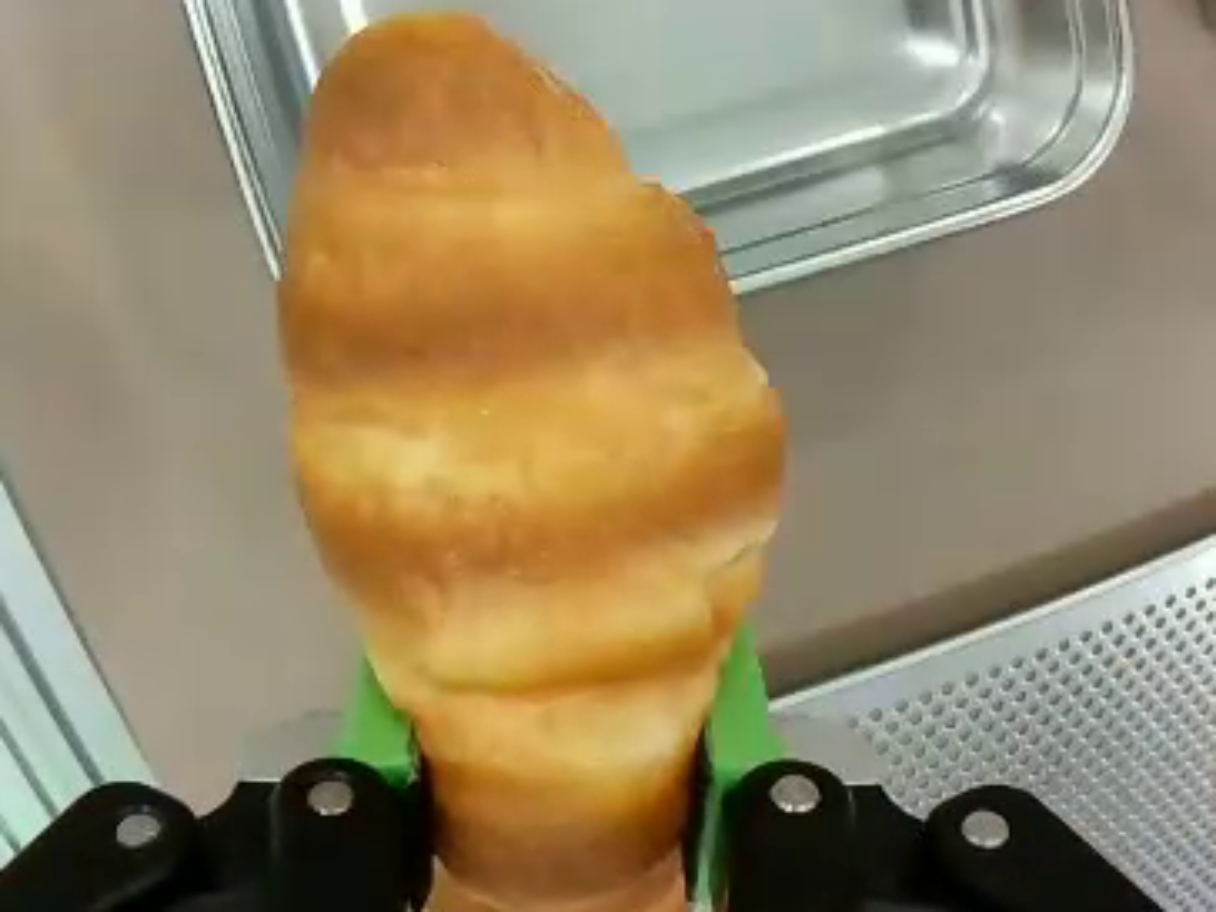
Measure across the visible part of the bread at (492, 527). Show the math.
True size ≈ 4.4 cm
Edge pixels: (321, 554), (783, 482)
Apparent size = √((783 − 321)² + (554 − 482)²) = 468 px
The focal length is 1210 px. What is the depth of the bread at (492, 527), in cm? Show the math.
Depth = focal length × true size / apparent size = 1210 × 4.4 / 468 = 11.4 cm
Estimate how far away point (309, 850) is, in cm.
9.5
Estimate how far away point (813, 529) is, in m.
0.326
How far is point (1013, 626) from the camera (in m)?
0.337
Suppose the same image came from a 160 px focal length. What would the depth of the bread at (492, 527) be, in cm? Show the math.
Depth = focal length × true size / apparent size = 160 × 4.4 / 468 = 1.5 cm
